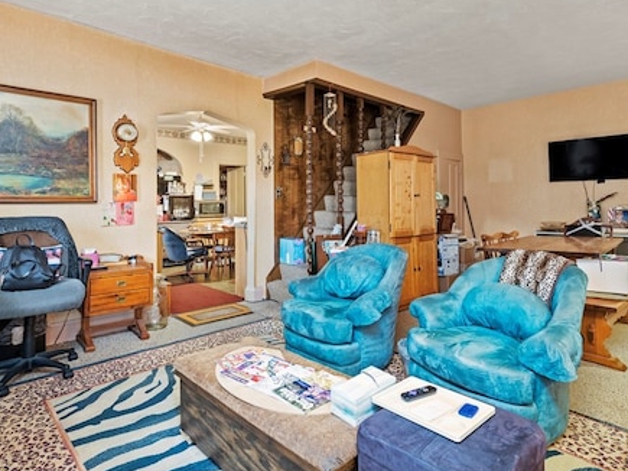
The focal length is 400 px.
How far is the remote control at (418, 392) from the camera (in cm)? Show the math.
Edges: (401, 398), (436, 387)
Physical size across the line of sight ≈ 13.1 cm
Size in the image = √((436 - 401)² + (398 - 387)²) = 37 px
Depth = focal length × physical size / size in the image = 400 × 13.1 / 37 = 141.6 cm
